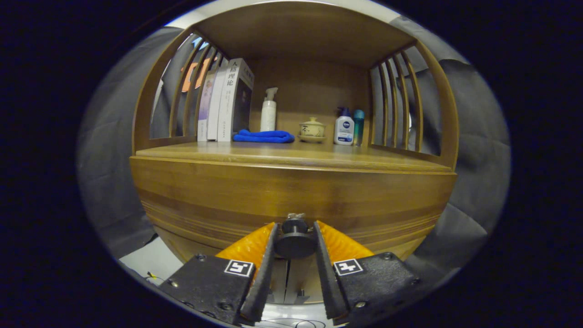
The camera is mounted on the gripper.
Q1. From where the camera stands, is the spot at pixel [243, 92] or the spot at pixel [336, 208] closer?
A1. The spot at pixel [336, 208].

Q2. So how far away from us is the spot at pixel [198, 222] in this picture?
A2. 14.1 cm.

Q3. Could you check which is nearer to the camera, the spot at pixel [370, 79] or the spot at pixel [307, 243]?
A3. The spot at pixel [307, 243].

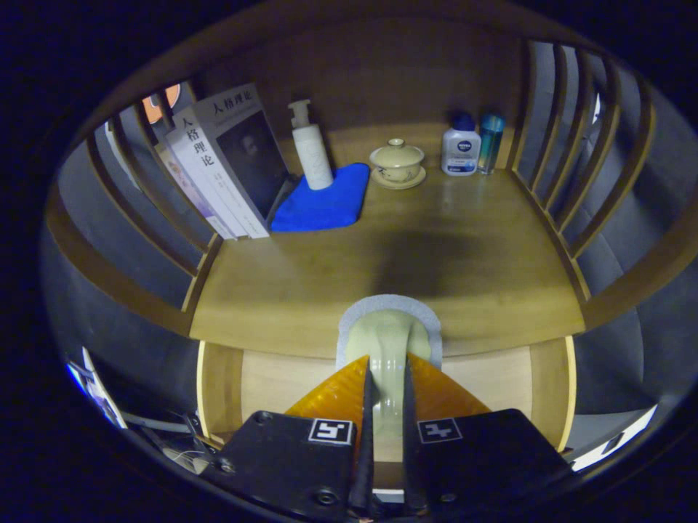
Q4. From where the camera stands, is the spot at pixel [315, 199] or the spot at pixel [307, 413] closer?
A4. The spot at pixel [307, 413].

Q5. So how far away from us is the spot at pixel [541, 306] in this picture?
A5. 18.7 cm.

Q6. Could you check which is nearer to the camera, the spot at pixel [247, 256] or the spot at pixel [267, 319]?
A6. The spot at pixel [267, 319].

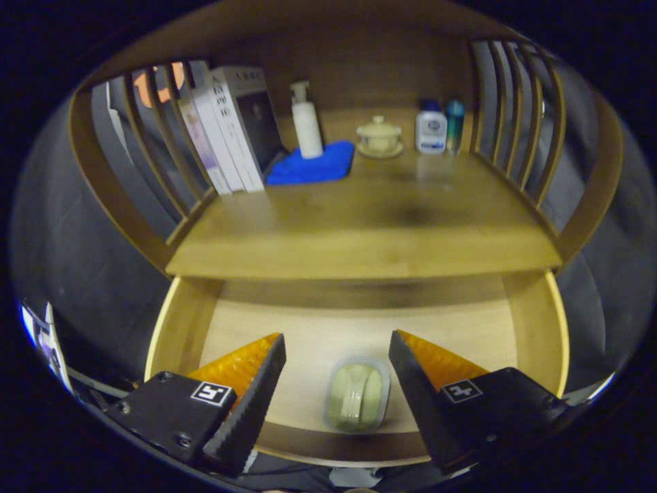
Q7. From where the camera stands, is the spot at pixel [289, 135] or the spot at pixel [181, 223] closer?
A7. The spot at pixel [181, 223].

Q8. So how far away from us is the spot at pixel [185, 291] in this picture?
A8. 26.9 cm.

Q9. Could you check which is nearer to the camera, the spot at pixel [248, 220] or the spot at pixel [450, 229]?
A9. The spot at pixel [450, 229].

